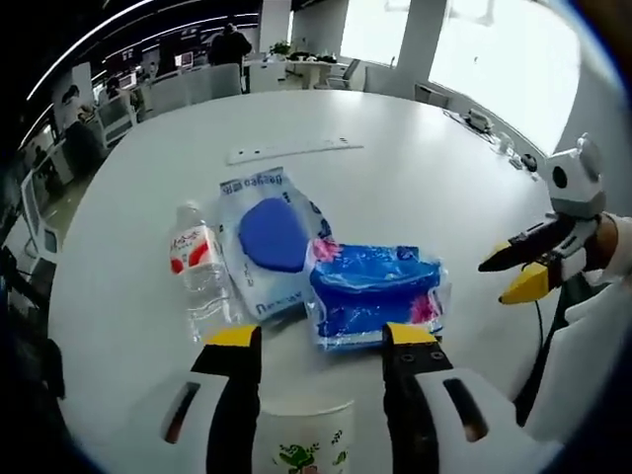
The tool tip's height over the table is 74 millimetres.
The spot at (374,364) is 0 millimetres above the table.
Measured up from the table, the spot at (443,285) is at 48 millimetres.
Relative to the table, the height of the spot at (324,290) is 52 millimetres.
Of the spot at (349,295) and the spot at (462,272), the spot at (462,272) is lower.
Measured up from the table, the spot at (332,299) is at 46 millimetres.
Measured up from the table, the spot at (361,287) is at 53 millimetres.
